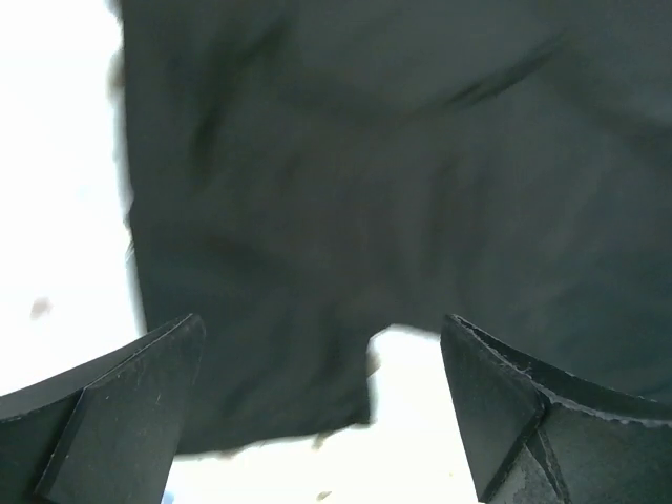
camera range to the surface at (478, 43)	25.8 cm
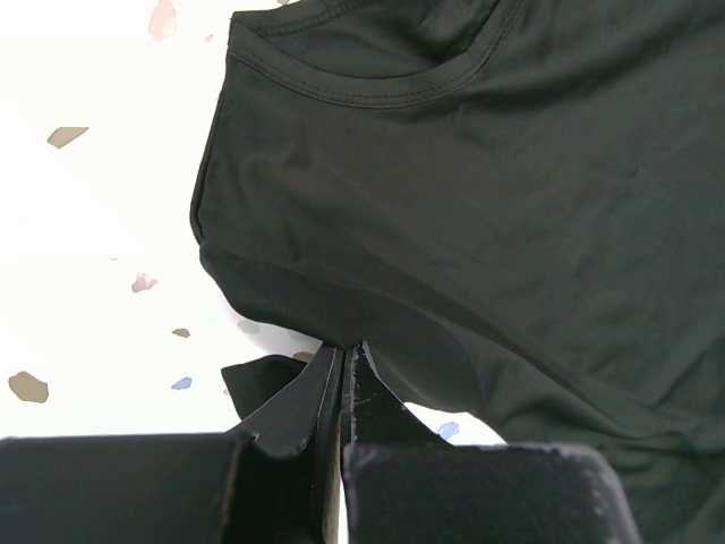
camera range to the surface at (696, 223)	27.9 cm
